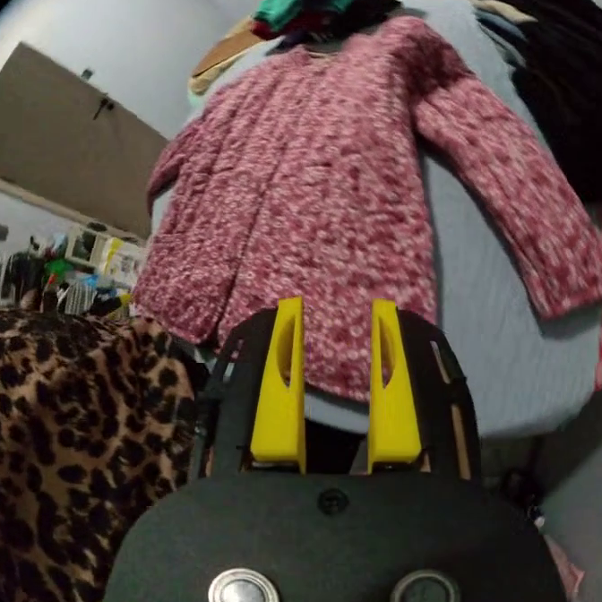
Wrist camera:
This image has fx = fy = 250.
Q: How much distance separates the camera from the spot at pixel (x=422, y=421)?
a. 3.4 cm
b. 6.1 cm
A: b
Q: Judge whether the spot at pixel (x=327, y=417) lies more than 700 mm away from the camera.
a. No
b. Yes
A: a
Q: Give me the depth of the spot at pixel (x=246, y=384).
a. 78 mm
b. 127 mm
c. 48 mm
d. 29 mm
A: a
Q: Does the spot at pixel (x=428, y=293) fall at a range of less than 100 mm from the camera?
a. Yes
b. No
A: b
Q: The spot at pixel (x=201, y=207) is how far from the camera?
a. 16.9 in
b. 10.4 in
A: a
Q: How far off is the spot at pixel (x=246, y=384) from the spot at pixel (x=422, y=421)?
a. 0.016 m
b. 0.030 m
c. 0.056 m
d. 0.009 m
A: c
